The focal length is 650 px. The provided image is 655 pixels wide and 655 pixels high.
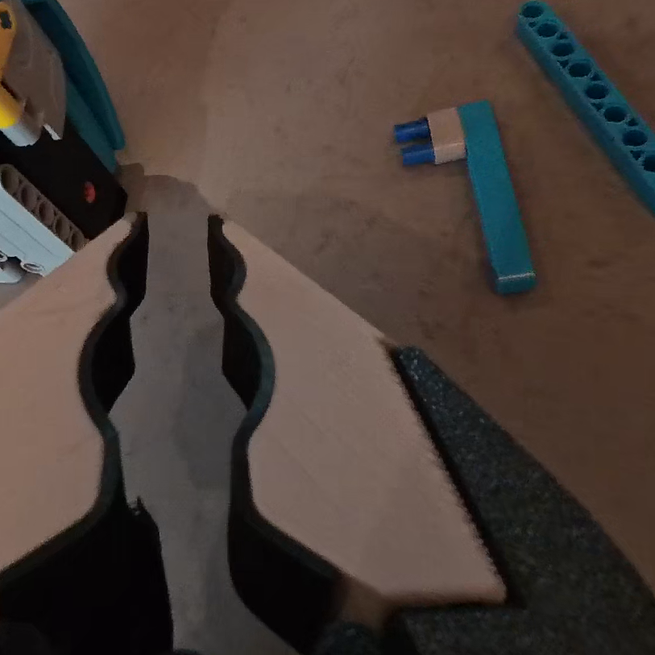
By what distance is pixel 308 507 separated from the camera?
7.5 centimetres

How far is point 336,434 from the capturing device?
0.276ft

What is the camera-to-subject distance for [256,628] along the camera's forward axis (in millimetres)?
149

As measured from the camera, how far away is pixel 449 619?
6.8 cm
